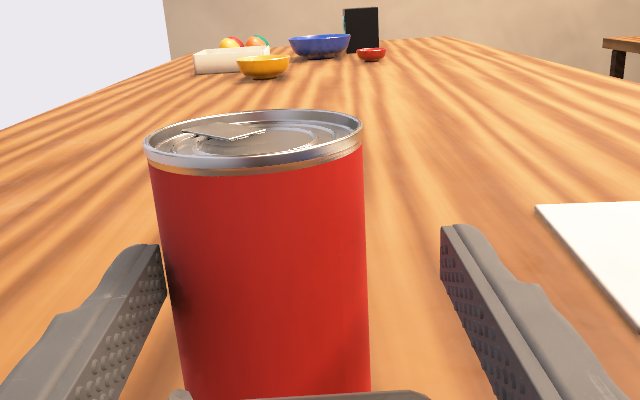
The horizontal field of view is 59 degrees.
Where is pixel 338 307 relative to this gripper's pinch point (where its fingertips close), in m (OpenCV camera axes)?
(0.010, 0.012, -0.013)

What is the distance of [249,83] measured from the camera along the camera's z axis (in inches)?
47.53

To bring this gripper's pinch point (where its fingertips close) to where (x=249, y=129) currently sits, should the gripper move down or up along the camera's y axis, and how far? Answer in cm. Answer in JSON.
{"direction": "up", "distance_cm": 3.9}

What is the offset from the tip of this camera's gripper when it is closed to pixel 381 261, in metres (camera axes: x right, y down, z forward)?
(0.043, 0.020, 0.182)

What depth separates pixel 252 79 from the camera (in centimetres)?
127.1

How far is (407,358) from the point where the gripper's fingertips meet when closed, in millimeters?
111

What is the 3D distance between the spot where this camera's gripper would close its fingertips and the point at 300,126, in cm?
4.3

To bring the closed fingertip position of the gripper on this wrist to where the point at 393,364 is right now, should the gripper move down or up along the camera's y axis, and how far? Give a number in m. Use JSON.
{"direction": "down", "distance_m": 0.055}

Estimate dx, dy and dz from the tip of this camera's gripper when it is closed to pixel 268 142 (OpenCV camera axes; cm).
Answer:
(-0.9, -3.4, -0.7)

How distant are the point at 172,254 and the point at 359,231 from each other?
0.168ft

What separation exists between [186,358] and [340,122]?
8.4 centimetres

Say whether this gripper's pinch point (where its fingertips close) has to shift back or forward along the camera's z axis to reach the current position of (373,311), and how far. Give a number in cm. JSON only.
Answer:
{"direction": "forward", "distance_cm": 12.7}

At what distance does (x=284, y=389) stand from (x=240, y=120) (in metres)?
0.086

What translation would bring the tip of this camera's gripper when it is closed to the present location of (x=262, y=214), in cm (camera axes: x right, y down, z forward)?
(-0.9, -1.4, -3.0)

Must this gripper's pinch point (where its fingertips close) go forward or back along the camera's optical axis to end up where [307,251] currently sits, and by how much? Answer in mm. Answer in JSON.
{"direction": "back", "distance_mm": 24}

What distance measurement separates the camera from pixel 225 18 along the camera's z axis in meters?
4.365

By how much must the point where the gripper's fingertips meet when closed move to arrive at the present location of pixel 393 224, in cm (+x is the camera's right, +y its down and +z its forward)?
(5.8, 0.0, 23.8)

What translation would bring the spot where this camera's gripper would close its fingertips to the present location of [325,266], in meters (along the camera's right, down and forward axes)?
(0.007, 0.000, -0.019)

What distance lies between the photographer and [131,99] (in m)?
1.088

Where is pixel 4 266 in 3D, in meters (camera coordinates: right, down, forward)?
(-0.210, 0.044, 0.378)
